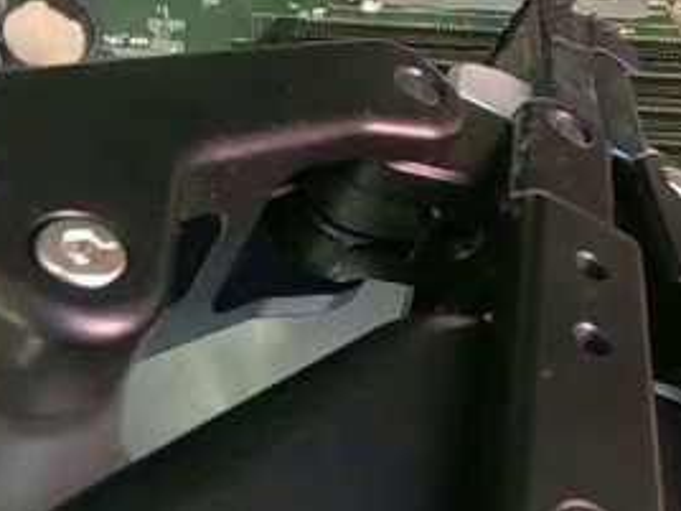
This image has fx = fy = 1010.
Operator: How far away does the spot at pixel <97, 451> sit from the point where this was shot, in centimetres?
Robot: Around 7.4 centimetres
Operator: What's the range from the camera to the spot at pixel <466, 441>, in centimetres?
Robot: Around 7.7 centimetres
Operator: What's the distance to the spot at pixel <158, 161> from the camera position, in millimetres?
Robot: Around 84 millimetres
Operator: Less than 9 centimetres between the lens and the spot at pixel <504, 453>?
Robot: Yes
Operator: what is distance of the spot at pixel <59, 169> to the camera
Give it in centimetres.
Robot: Around 7.9 centimetres
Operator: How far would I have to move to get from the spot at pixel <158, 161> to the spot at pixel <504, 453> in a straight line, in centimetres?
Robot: Around 3.6 centimetres
